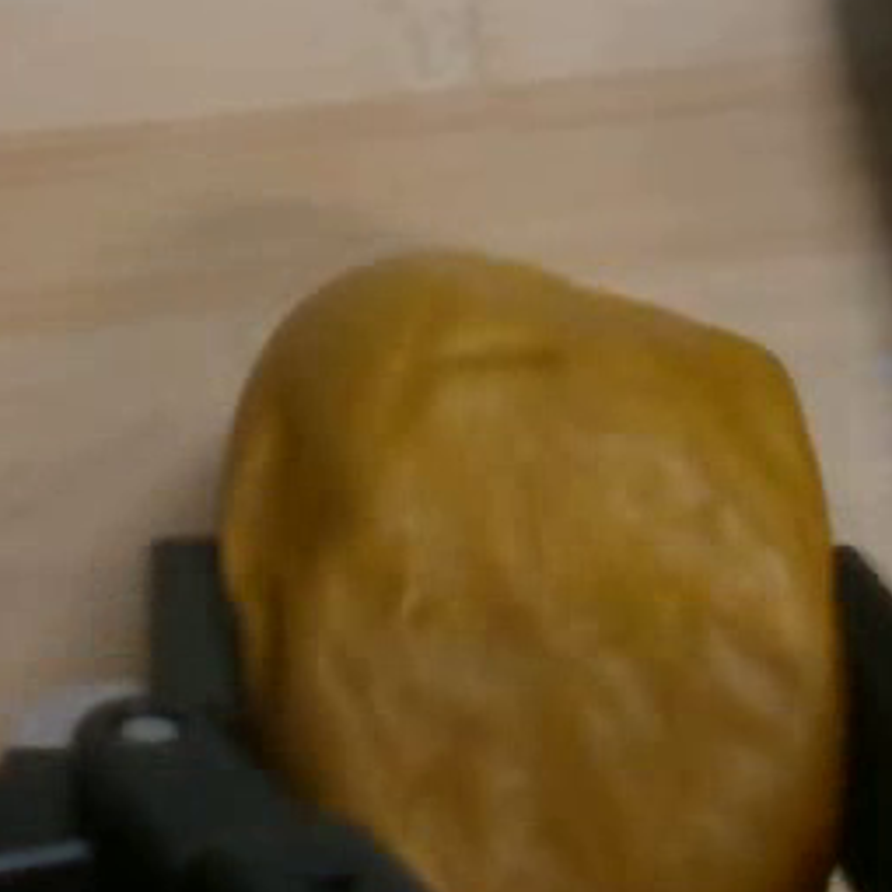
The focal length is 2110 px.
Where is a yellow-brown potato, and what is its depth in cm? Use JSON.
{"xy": [526, 547], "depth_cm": 15.1}
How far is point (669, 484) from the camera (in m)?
0.154
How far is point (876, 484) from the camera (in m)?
0.211
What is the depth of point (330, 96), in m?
0.224
